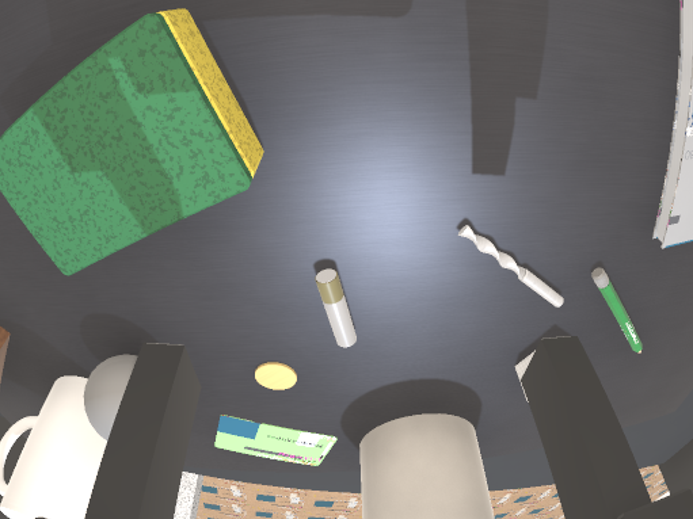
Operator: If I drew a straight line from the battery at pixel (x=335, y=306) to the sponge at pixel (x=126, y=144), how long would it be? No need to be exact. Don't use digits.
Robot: one hundred fourteen millimetres
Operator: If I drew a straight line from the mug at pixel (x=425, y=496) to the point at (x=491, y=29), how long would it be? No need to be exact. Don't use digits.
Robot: two hundred forty-three millimetres
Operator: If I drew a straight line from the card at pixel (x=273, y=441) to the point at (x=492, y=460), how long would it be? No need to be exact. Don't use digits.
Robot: one hundred ninety-seven millimetres
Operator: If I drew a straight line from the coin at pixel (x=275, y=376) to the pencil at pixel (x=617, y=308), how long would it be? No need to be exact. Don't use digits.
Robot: two hundred five millimetres
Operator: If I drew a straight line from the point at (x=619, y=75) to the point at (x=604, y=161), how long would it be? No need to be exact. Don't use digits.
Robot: forty millimetres
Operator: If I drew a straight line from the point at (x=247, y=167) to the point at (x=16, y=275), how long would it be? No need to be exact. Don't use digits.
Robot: one hundred seventy-eight millimetres
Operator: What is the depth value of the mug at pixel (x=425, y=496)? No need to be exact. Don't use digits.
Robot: two hundred seventeen millimetres
